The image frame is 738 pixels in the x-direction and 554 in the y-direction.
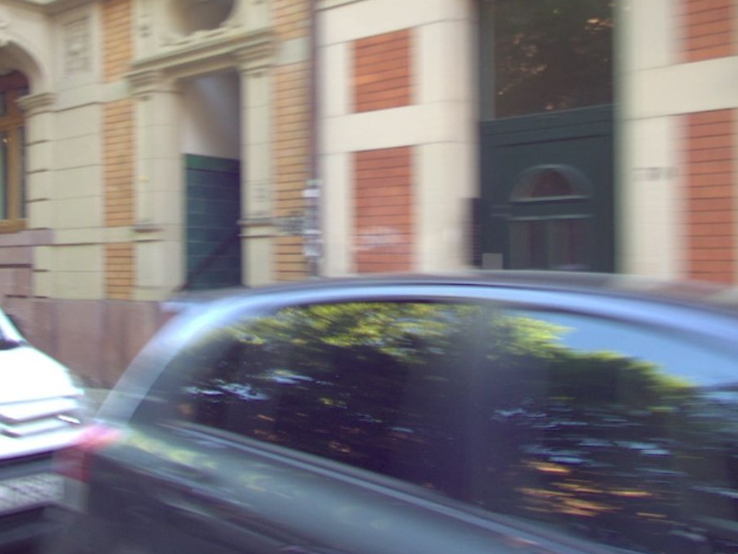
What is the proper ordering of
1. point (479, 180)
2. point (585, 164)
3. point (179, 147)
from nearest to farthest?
1. point (585, 164)
2. point (479, 180)
3. point (179, 147)

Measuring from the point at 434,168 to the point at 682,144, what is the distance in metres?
1.75

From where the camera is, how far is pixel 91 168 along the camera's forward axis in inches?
347

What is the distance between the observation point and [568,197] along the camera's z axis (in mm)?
6148

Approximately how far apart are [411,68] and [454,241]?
137 cm

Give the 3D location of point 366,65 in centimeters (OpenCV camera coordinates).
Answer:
(-3, -170, 680)

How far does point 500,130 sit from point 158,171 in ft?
12.0

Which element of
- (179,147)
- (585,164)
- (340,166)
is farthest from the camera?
(179,147)

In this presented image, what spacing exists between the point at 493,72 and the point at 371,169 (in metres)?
1.19

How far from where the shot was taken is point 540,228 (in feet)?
20.5

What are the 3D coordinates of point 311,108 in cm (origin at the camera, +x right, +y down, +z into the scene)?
(-52, -144, 719)

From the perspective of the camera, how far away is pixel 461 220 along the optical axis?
6396 millimetres

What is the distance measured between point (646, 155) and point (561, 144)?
0.68 metres

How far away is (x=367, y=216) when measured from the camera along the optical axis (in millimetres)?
6767

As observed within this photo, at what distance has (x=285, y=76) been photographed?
7326 mm

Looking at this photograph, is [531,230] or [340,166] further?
[340,166]

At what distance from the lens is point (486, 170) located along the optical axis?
651 cm

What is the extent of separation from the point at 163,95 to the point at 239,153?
127cm

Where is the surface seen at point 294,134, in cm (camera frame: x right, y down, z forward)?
(-67, -123, 728)

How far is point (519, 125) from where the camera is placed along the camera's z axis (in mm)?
6322

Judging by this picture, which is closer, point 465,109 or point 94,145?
point 465,109

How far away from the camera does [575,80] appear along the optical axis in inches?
438

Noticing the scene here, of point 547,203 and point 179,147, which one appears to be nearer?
point 547,203
